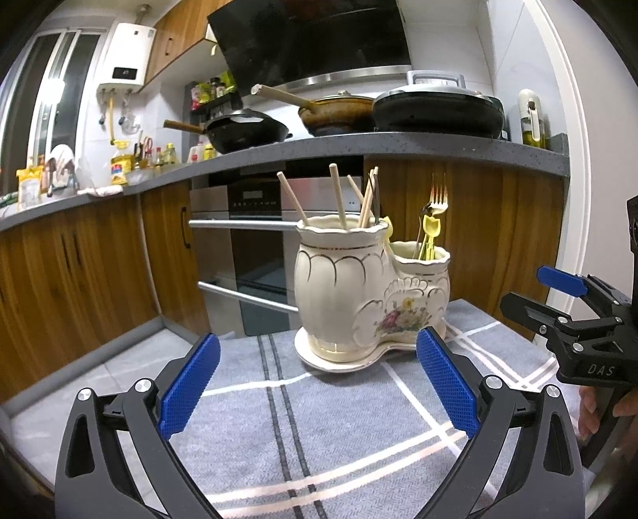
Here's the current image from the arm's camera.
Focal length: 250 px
the camera and the point at (x=365, y=302) more than 16 in apart? (Y/N) N
State how much farther from the camera the point at (x=195, y=92) is than the point at (x=234, y=433). Reply in plain English. Estimated 36.1 in.
From the point at (x=195, y=92), how far is the point at (x=327, y=287)? Reply in plain English. Around 61.4 in.
Roughly how much farther back than the point at (x=333, y=323) is the point at (x=162, y=278)? Reply in plain English. It's 30.3 in farther away.
Measure the straight-line distance from the point at (x=528, y=293) to the point at (x=234, y=433). Reply in plain English. Roughly 21.5 in.
Where along the depth axis is the point at (x=327, y=287), counting from the camera? Reply in plain English. The point at (x=327, y=287) sits about 7.8 in away.
Could you check if the point at (x=528, y=293) is closer to the camera than 24 in? (Y/N) Y
How distant is the point at (x=162, y=278) from the point at (x=365, y=302)? Reply in plain English. Looks like 43.1 in.
